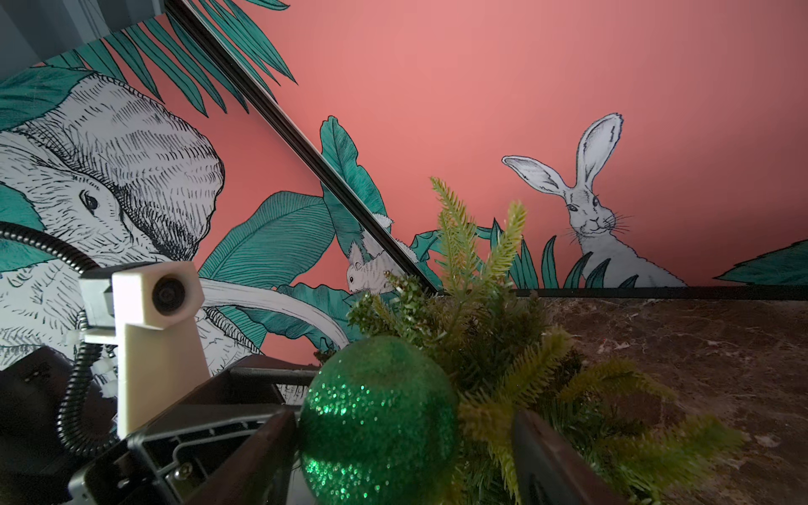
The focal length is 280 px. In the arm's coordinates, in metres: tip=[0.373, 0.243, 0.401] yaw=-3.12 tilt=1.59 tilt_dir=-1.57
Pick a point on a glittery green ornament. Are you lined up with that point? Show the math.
Glittery green ornament: pixel (380, 407)
Going straight down, the gripper lands at: (401, 421)
Offset right in the picture ≈ 0.001 m
Offset up in the picture ≈ -0.003 m
Picture right, in the arm's axes = (cos(yaw), sin(yaw)) = (cos(-3.12), sin(-3.12)) = (-1.000, -0.022)
Picture up, in the arm's axes = (-sin(yaw), cos(yaw)) = (0.022, -1.000)
Move = offset right × picture right + offset up × picture up = 0.001 × (-1.000, -0.022) + (-0.003) × (0.022, -1.000) = (-0.001, 0.003) m
New position = tip + move = (0.373, 0.243) + (-0.001, 0.003) = (0.372, 0.246) m
Distance to move = √((-0.001)² + 0.003²) = 0.003 m
Lined up (within 0.02 m)? 0.003 < 0.02, so yes
